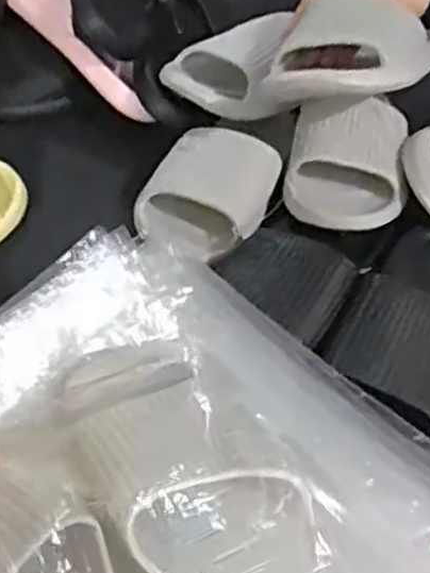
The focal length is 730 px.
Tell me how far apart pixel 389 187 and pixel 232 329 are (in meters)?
0.24

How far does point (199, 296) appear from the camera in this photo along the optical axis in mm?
547

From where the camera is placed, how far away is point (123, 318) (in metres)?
0.50

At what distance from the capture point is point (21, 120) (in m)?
0.78

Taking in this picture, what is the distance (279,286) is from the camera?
0.59 meters

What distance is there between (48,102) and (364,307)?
16.03 inches

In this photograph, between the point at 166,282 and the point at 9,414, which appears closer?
the point at 9,414

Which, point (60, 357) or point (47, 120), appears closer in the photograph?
point (60, 357)

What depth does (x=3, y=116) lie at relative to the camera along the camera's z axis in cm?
77.7

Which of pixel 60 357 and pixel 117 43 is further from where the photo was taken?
pixel 117 43

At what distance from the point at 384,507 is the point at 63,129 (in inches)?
20.48

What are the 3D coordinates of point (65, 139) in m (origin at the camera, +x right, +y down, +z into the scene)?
(-0.155, -0.149, 0.769)

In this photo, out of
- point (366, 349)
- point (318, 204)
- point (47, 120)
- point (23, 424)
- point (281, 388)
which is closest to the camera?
point (23, 424)

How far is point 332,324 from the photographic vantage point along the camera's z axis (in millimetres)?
574

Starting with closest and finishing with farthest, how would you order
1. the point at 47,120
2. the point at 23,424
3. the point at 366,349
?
1. the point at 23,424
2. the point at 366,349
3. the point at 47,120

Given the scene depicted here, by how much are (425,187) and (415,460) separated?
29.4 cm

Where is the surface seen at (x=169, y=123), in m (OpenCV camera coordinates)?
(-0.045, -0.153, 0.731)

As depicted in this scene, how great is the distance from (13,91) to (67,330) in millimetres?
377

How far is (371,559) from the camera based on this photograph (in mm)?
396

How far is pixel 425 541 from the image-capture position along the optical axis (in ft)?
1.33

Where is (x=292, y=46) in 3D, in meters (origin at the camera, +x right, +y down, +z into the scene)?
(0.063, -0.202, 0.676)

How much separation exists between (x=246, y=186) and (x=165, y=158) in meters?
0.09

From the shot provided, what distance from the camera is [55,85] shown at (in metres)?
0.77
